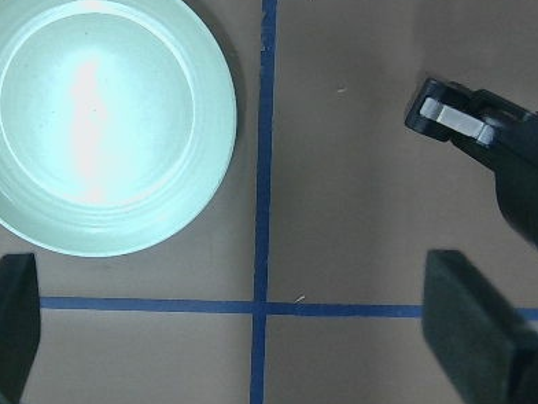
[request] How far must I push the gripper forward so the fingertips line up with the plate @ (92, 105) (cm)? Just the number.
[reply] 28.4
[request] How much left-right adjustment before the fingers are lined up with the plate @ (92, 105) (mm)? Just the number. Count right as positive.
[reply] -81
